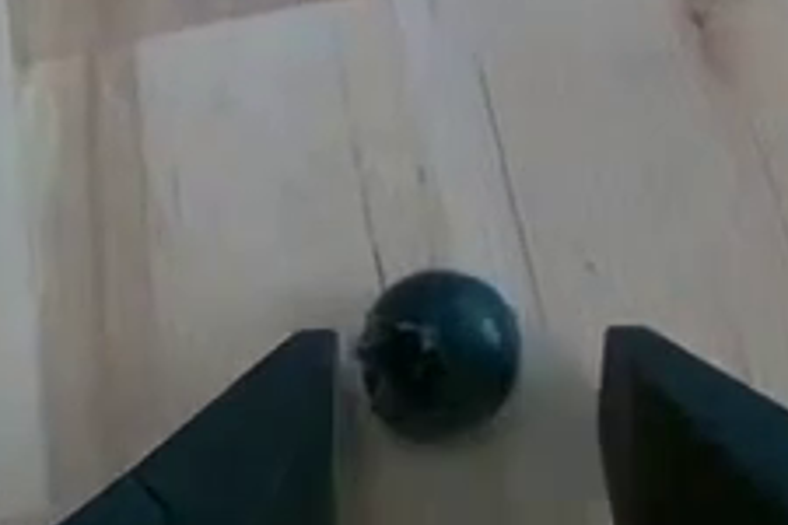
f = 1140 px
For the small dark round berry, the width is 16 millimetres.
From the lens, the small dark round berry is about 105 millimetres away.
